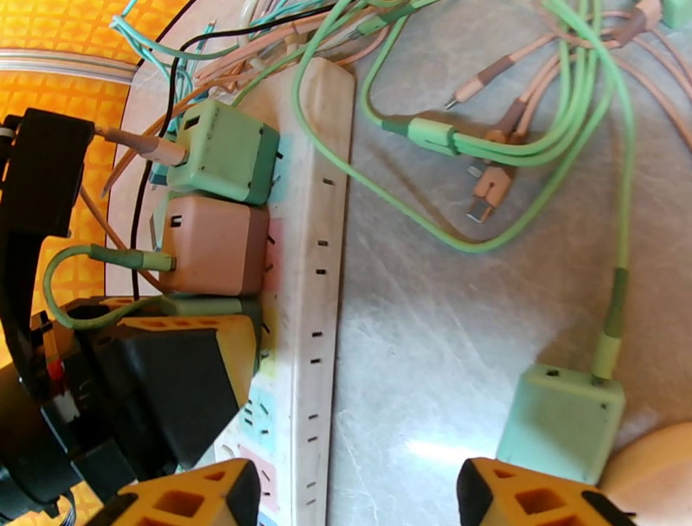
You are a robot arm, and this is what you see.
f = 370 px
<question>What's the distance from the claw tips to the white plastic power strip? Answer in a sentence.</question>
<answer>Measured at the fingertips, my distance to the white plastic power strip is 92 mm.</answer>
